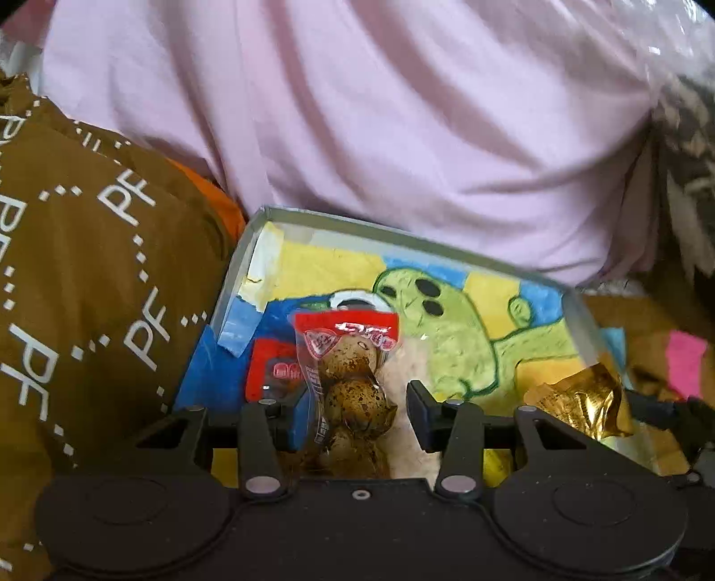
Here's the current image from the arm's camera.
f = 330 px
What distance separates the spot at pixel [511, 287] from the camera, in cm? The spot at pixel [511, 287] sits about 33.3 cm away.
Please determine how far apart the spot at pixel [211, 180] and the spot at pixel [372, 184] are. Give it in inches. approx 5.4 in
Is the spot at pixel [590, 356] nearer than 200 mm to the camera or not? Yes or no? No.
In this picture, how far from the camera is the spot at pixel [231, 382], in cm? It's roughly 17.3 cm from the lens.
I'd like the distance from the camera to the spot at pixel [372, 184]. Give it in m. Depth: 0.276 m.
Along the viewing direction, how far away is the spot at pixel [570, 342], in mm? That's 318 mm.
